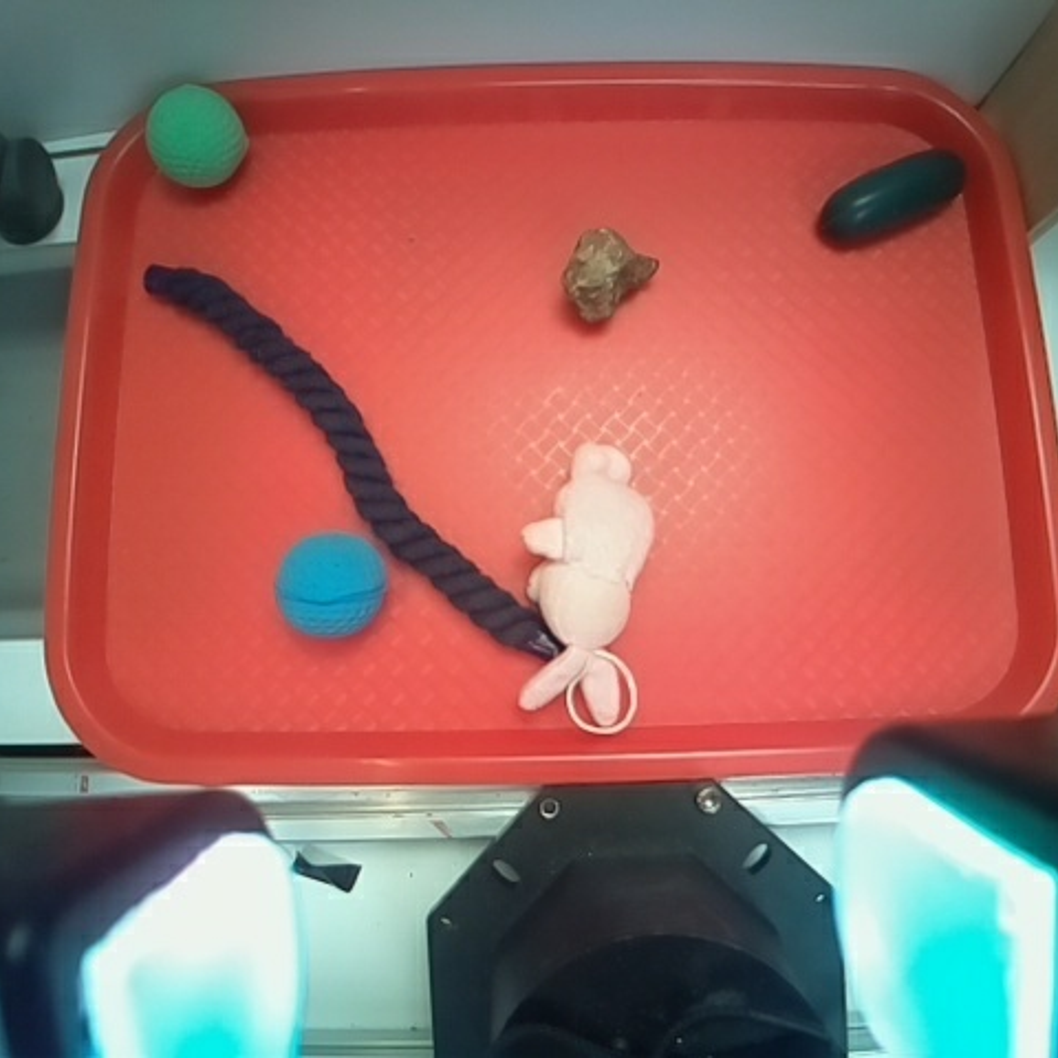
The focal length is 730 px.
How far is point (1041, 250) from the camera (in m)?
0.314
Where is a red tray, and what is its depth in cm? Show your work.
Location: (834, 552)
Endpoints: (61, 427), (1055, 420)
Apparent size = √((1055 - 61)² + (427 - 420)²) = 994 px
Real size ≈ 40.9 cm
Depth = focal length × real size / apparent size = 730 × 40.9 / 994 = 30.0 cm
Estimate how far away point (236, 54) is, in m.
0.289
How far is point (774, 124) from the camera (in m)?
0.316
